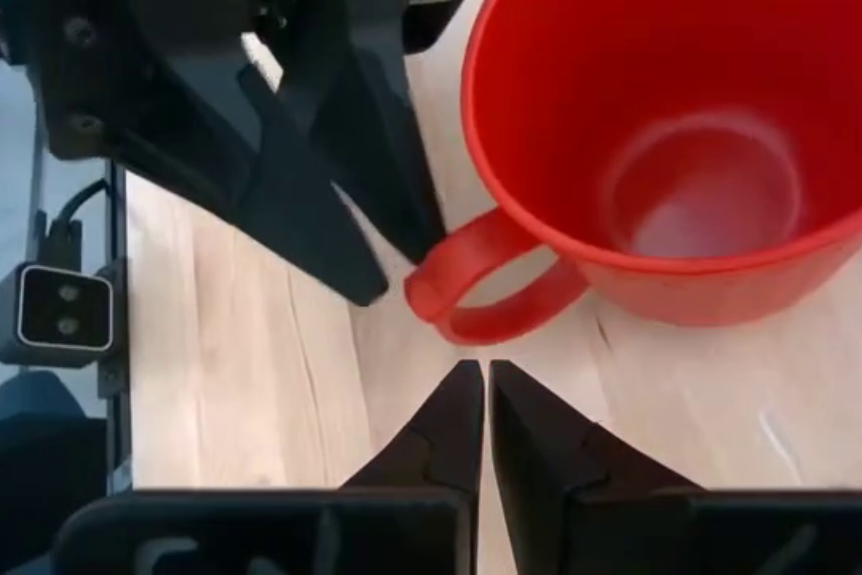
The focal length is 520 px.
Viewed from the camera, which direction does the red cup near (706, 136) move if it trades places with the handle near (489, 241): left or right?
Left.
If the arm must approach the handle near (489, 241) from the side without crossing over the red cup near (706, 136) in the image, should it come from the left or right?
Left.
